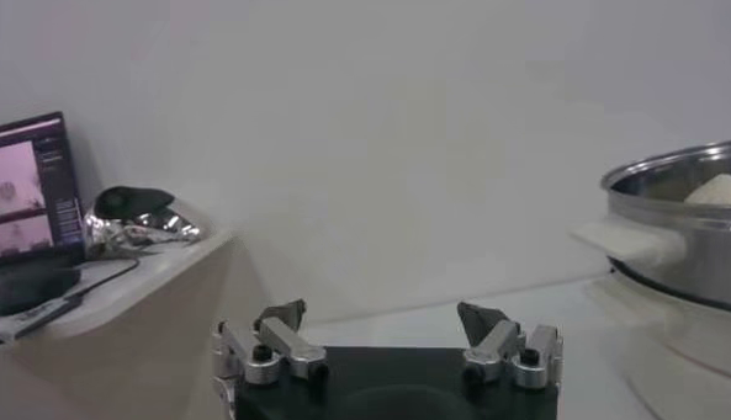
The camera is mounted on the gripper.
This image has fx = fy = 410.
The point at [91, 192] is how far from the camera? 738mm
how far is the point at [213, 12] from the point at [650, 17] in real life 684mm
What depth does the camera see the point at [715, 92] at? 616mm
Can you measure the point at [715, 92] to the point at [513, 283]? 430mm
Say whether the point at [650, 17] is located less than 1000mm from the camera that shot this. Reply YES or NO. YES
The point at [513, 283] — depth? 708mm
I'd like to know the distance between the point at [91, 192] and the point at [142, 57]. 263mm
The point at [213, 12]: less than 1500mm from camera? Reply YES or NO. YES
